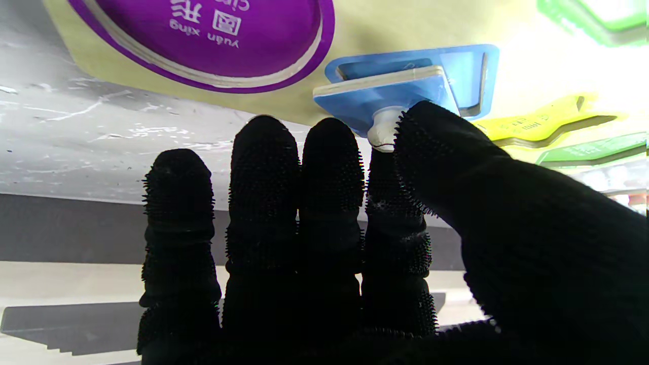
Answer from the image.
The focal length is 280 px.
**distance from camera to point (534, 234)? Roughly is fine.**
5 cm

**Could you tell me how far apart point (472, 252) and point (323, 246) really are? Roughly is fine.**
5 cm

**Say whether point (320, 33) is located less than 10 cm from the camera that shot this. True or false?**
true

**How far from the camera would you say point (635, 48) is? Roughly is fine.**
6 cm

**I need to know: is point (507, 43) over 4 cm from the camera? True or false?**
true

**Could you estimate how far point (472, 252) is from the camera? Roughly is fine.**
6 cm

